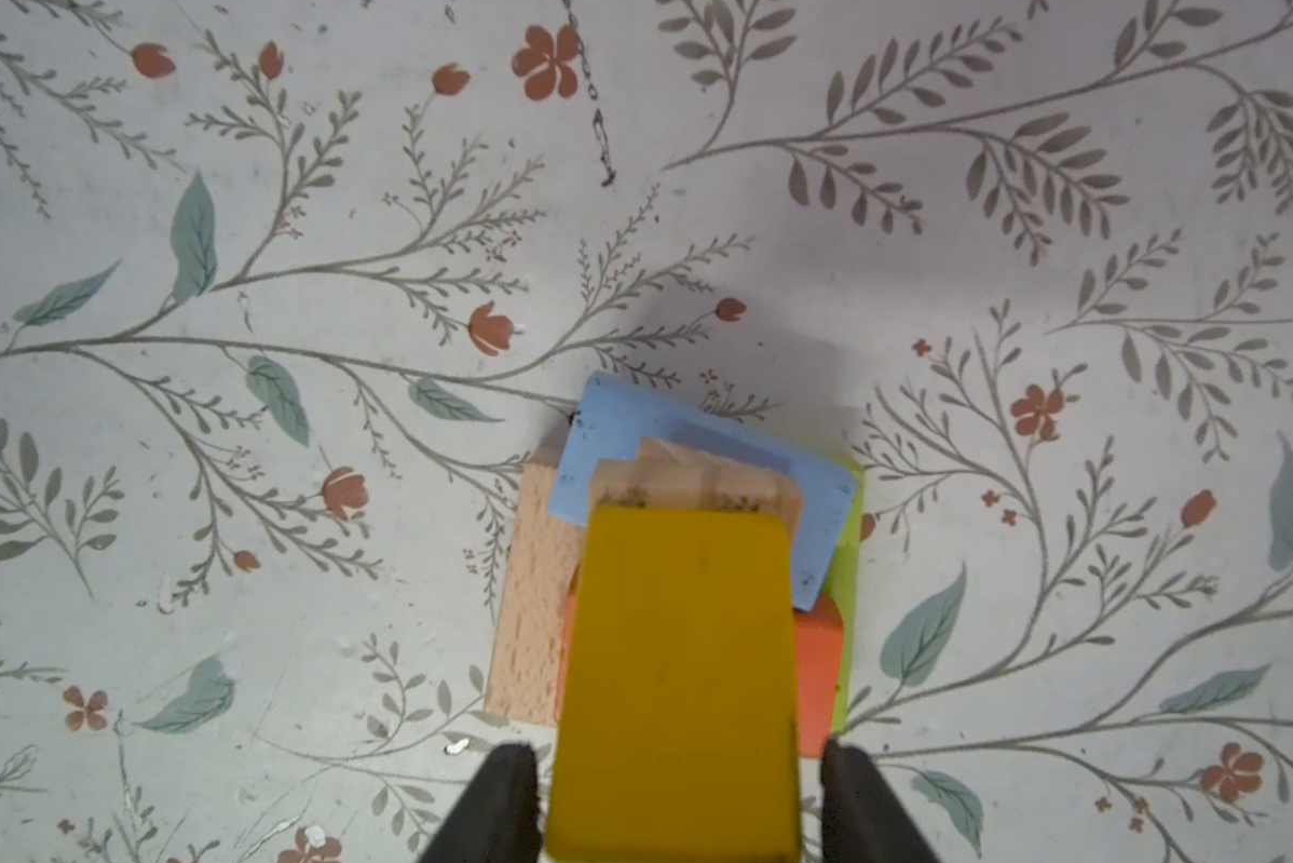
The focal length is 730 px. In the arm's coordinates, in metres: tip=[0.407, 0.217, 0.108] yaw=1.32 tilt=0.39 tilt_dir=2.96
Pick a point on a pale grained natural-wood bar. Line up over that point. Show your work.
Pale grained natural-wood bar: at (536, 621)
Spot straight below the gripper: (672, 790)
Gap right in the image ≈ -0.035 m
Gap up in the image ≈ -0.010 m (as if seen from straight overhead; perspective puts the point's pixel above the landing spot)
Image right, in the arm's axes = (cos(yaw), sin(yaw)) = (cos(1.32), sin(1.32)) = (0.248, 0.969)
Image up, in the arm's axes = (-sin(yaw), cos(yaw)) = (-0.969, 0.248)
Move = gap right × image right + gap up × image up = -0.035 × (0.248, 0.969) + (-0.010) × (-0.969, 0.248) = (0.001, -0.036) m
Goal = tip + move = (0.407, 0.217) + (0.001, -0.036) = (0.408, 0.181) m
Distance to move = √(0.001² + (-0.036)²) = 0.036 m
Lined up to begin with (within 0.02 m)? 0.036 ≥ 0.02, so no
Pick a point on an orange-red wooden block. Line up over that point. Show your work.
Orange-red wooden block: at (817, 677)
Spot straight below the gripper: (672, 790)
Gap right in the image ≈ 0.029 m
Gap up in the image ≈ -0.015 m (as if seen from straight overhead; perspective puts the point's pixel above the landing spot)
Image right, in the arm's axes = (cos(yaw), sin(yaw)) = (cos(1.32), sin(1.32)) = (0.248, 0.969)
Image up, in the arm's axes = (-sin(yaw), cos(yaw)) = (-0.969, 0.248)
Move = gap right × image right + gap up × image up = 0.029 × (0.248, 0.969) + (-0.015) × (-0.969, 0.248) = (0.022, 0.024) m
Goal = tip + move = (0.407, 0.217) + (0.022, 0.024) = (0.429, 0.241) m
Distance to move = √(0.022² + 0.024²) = 0.033 m
Lined up to begin with (within 0.02 m)? 0.033 ≥ 0.02, so no
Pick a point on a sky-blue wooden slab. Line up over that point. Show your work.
Sky-blue wooden slab: at (822, 508)
Spot straight below the gripper: (672, 790)
Gap right in the image ≈ 0.030 m
Gap up in the image ≈ 0.020 m
Image right, in the arm's axes = (cos(yaw), sin(yaw)) = (cos(1.32), sin(1.32)) = (0.248, 0.969)
Image up, in the arm's axes = (-sin(yaw), cos(yaw)) = (-0.969, 0.248)
Move = gap right × image right + gap up × image up = 0.030 × (0.248, 0.969) + 0.020 × (-0.969, 0.248) = (-0.012, 0.034) m
Goal = tip + move = (0.407, 0.217) + (-0.012, 0.034) = (0.395, 0.251) m
Distance to move = √((-0.012)² + 0.034²) = 0.036 m
Lined up to begin with (within 0.02 m)? 0.036 ≥ 0.02, so no
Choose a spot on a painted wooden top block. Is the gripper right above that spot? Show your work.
Painted wooden top block: at (677, 643)
Spot straight below the gripper: (672, 790)
Gap right in the image ≈ 0.000 m
Gap up in the image ≈ 0.019 m
Image right, in the arm's axes = (cos(yaw), sin(yaw)) = (cos(1.32), sin(1.32)) = (0.248, 0.969)
Image up, in the arm's axes = (-sin(yaw), cos(yaw)) = (-0.969, 0.248)
Move = gap right × image right + gap up × image up = 0.000 × (0.248, 0.969) + 0.019 × (-0.969, 0.248) = (-0.018, 0.005) m
Goal = tip + move = (0.407, 0.217) + (-0.018, 0.005) = (0.389, 0.222) m
Distance to move = √((-0.018)² + 0.005²) = 0.019 m
Lined up (within 0.02 m)? 0.019 < 0.02, so yes
